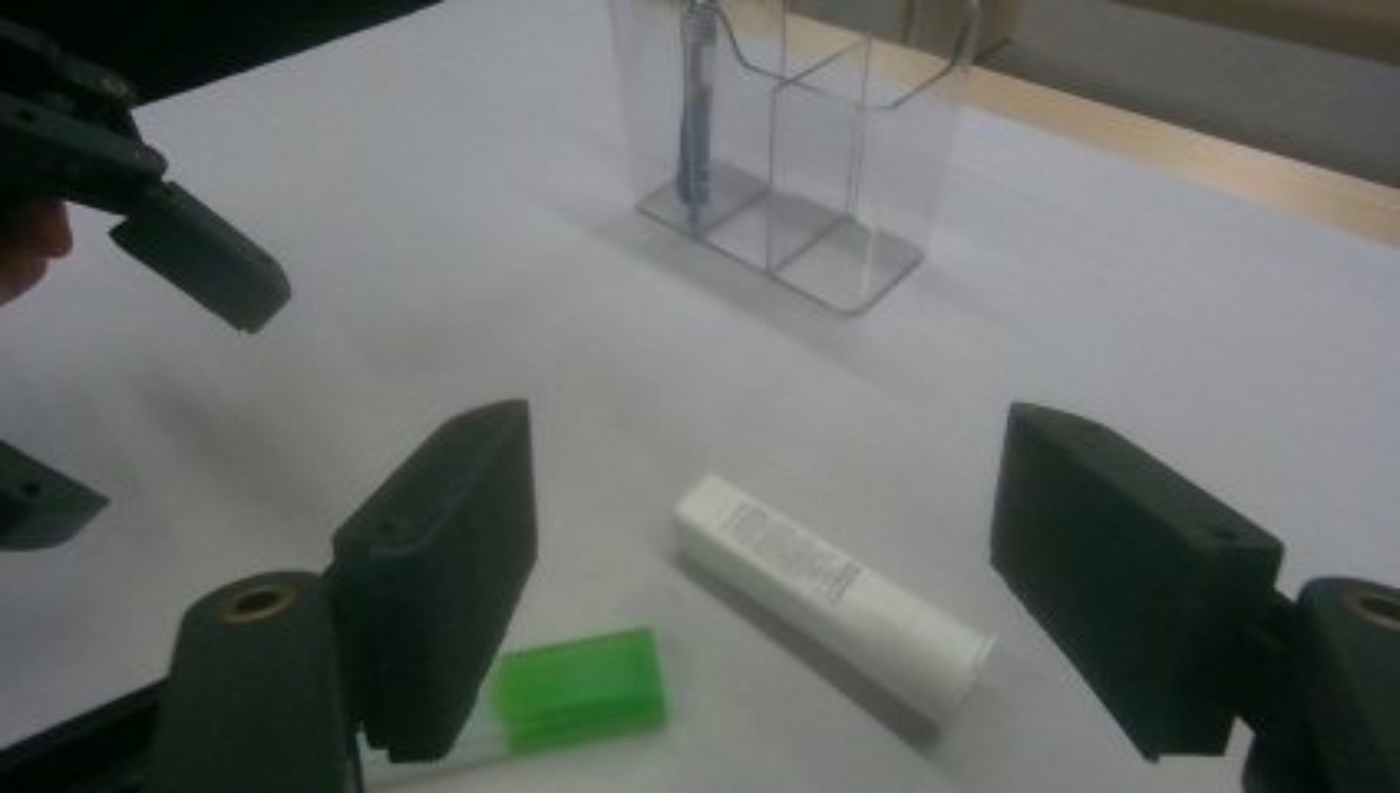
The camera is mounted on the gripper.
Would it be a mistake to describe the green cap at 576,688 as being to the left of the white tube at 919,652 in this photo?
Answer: no
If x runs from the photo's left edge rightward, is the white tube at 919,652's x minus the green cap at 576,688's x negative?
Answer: no
